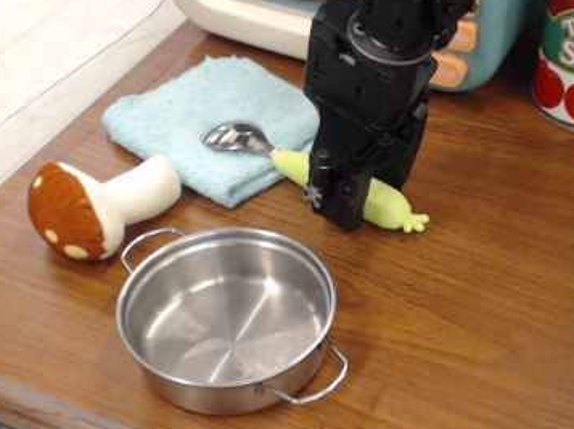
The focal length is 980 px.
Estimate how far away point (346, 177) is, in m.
0.47
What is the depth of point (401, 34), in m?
0.42
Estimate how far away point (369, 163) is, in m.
0.54
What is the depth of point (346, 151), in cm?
45.2
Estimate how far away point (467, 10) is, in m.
0.44
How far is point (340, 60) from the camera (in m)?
0.45
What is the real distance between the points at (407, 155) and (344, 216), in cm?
5.5
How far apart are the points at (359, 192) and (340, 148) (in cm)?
2.9
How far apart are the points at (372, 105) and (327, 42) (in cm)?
3.5
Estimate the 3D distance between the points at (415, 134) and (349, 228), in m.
0.06
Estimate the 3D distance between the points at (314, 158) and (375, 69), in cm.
4.8
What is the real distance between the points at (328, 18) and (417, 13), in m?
0.05
